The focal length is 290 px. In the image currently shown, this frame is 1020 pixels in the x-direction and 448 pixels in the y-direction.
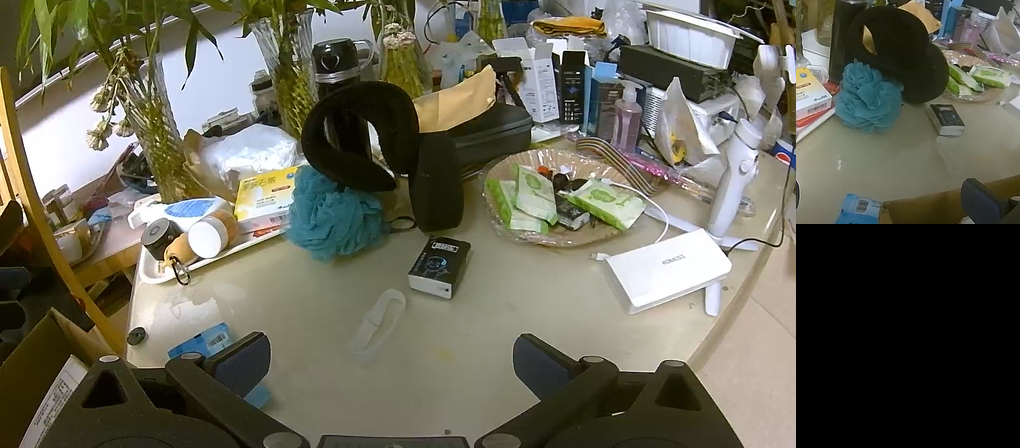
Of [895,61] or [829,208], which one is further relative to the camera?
[895,61]

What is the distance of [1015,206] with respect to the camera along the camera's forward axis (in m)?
0.09

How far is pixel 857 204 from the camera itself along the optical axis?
1.130ft

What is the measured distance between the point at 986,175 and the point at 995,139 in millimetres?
111

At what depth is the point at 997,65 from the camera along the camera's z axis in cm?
84.6

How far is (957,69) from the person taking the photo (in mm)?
652

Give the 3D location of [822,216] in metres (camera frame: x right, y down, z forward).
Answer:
(-0.104, 0.130, 0.330)

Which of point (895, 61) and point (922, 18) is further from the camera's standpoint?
point (922, 18)

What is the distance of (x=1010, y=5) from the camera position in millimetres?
930

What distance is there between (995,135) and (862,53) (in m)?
0.30

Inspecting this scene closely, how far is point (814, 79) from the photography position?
1.655 ft

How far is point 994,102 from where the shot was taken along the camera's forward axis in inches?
25.86

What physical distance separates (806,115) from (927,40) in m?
0.25

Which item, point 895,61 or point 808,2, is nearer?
point 895,61

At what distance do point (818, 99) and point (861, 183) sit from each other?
16.9 centimetres

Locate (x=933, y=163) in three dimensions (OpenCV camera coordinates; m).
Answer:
(0.041, 0.081, 0.454)

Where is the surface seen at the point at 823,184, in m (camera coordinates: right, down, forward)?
(-0.113, 0.099, 0.371)

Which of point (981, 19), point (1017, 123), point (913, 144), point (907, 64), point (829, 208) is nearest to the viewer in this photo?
point (829, 208)

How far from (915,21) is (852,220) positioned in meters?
0.35

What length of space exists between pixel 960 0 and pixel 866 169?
2.231ft

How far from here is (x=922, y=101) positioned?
1.862ft

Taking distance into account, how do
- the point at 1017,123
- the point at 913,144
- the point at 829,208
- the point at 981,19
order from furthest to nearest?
the point at 981,19 > the point at 1017,123 > the point at 913,144 > the point at 829,208

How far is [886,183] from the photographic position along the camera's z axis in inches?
15.70
